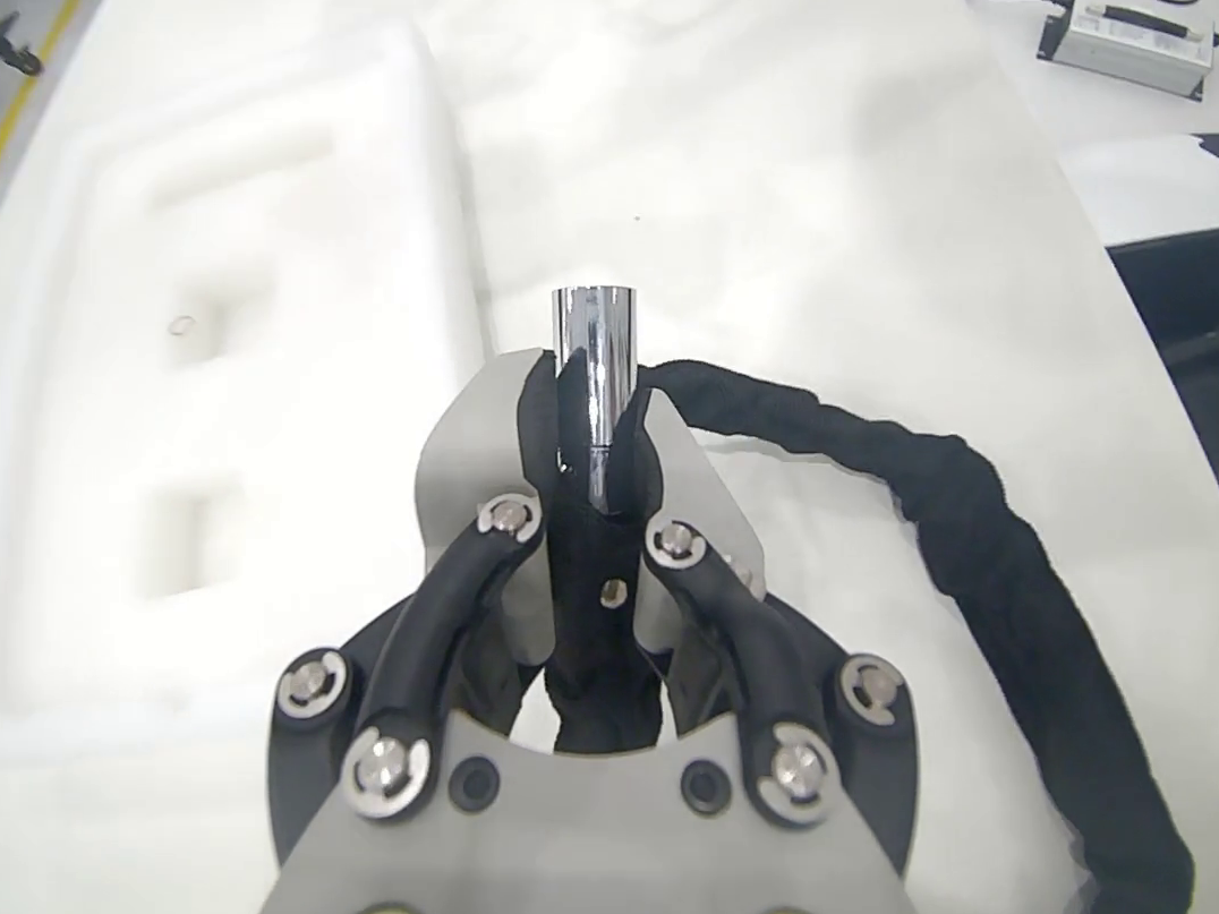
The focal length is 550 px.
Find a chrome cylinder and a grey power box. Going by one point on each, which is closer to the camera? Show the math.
Chrome cylinder: at (594, 321), depth ≈ 12.2 cm
Grey power box: at (1122, 43), depth ≈ 85.2 cm
Depths: 12.2 < 85.2
Closer: chrome cylinder
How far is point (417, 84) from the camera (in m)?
0.250
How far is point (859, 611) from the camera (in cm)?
17.4
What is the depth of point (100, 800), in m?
0.185
